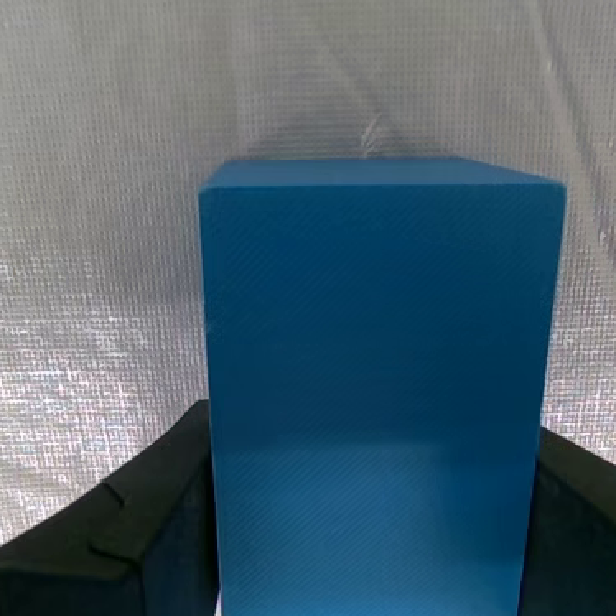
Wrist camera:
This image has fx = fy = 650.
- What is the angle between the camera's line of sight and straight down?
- roughly 16°
